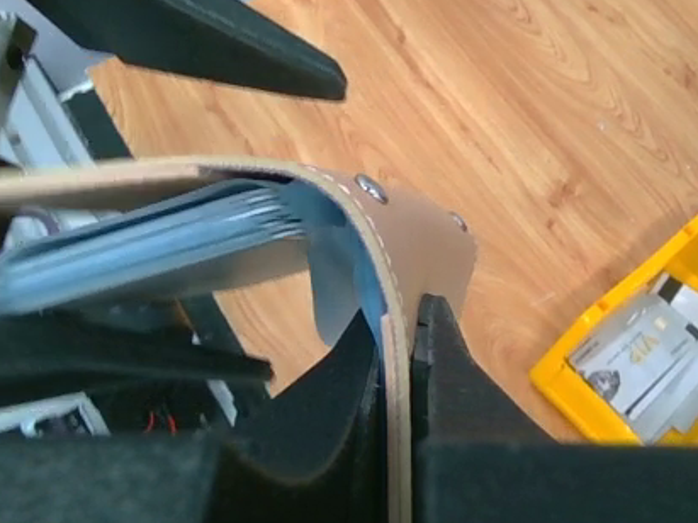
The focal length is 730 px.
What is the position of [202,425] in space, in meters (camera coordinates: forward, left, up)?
(0.530, 0.099, -0.113)

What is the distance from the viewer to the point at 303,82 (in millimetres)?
173

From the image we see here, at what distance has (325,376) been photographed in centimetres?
10.1

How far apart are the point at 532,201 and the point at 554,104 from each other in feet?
0.333

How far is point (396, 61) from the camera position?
0.649m

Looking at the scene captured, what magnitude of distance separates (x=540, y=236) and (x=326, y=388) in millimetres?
507

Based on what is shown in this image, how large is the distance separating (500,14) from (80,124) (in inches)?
15.25

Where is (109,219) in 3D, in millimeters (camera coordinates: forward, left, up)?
(126, 39, 7)

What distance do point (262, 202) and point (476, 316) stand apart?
0.452 m

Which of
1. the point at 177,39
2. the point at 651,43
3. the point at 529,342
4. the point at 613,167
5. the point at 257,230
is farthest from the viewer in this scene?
the point at 651,43

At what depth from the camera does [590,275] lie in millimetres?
563

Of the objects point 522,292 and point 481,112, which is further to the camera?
point 481,112

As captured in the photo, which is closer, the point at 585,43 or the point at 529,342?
the point at 529,342

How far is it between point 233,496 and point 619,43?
0.699m

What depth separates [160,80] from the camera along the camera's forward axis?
25.56 inches

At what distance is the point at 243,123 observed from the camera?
0.630 meters

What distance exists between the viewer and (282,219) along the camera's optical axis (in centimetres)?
11.8

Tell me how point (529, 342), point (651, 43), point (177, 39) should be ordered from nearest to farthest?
1. point (177, 39)
2. point (529, 342)
3. point (651, 43)

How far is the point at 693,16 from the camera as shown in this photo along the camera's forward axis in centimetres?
66.1

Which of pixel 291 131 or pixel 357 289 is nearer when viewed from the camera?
pixel 357 289

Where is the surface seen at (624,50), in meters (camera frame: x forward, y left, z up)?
(0.647, -0.258, 0.198)

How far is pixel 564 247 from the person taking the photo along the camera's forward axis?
0.573m
